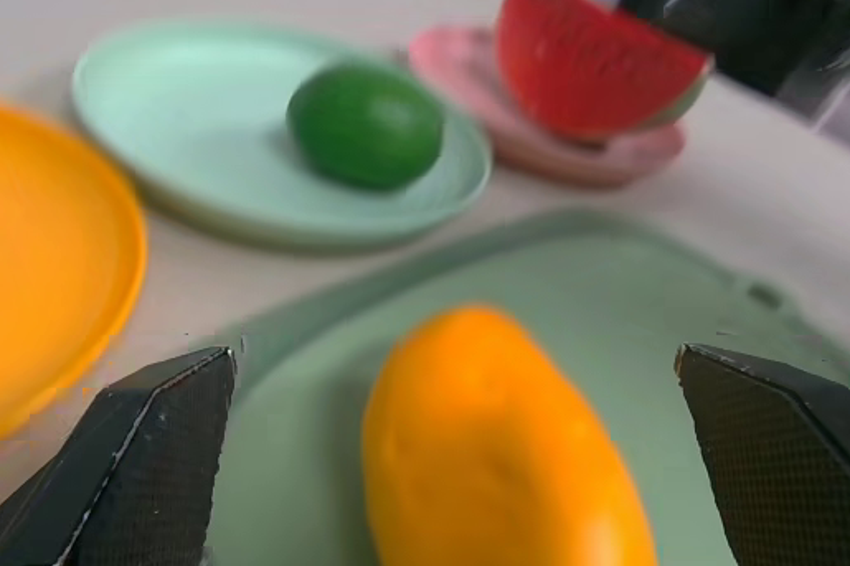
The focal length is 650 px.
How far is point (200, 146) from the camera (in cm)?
27.7
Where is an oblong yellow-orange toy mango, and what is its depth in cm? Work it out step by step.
Pixel: (507, 515)
Edge pixels: (378, 555), (631, 480)
Span in pixels = sqrt((631 - 378)^2 + (555 - 480)^2) = 264 px
Actual span: about 5.8 cm
Depth = focal length * actual span / span in pixels = 650 * 5.8 / 264 = 14.3 cm
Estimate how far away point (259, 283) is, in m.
0.22
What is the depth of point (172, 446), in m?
0.08
